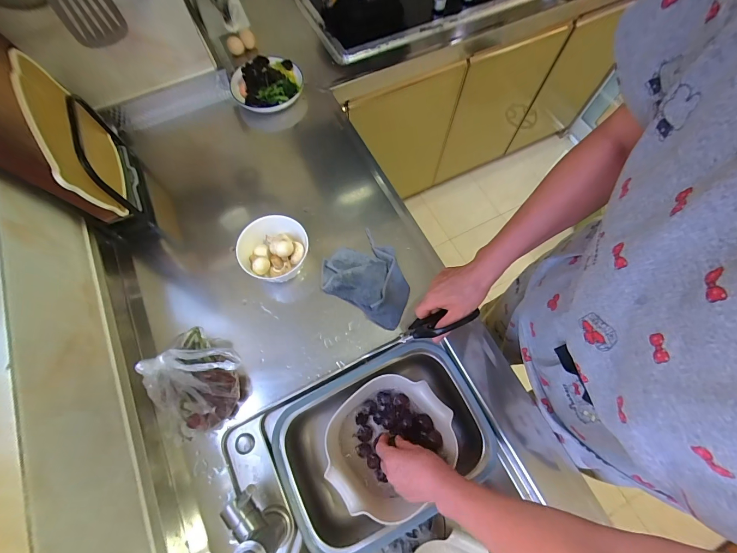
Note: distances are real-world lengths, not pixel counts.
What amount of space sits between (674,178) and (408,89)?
94.1 cm

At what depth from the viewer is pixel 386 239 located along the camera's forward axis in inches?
25.95

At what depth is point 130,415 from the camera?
499 mm

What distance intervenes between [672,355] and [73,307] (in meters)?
0.72

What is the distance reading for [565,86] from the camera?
1.42 m

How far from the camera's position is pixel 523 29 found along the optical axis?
3.284 feet

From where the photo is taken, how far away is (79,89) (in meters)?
0.69

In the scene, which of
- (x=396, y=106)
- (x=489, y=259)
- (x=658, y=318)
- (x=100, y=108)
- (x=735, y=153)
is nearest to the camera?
(x=735, y=153)

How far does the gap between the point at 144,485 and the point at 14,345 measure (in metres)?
0.26

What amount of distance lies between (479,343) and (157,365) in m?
0.57

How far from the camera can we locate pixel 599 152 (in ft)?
1.23

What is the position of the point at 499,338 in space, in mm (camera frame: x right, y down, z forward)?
(291, 139, 718)

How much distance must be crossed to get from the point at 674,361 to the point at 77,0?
0.79m

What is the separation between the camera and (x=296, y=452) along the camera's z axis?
59.5 centimetres

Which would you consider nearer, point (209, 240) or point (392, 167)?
point (209, 240)

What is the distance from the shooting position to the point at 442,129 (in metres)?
1.34

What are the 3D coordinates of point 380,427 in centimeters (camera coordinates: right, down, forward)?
(2.2, 28.2, 59.9)

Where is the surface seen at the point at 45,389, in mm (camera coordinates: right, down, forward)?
(-396, 138, 394)

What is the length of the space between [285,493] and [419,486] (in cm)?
21.7

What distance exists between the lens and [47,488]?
0.34 meters

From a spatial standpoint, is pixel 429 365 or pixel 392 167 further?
pixel 392 167

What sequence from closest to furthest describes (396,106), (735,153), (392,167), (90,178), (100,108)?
(735,153) → (90,178) → (100,108) → (396,106) → (392,167)

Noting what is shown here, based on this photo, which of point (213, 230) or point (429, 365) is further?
point (213, 230)
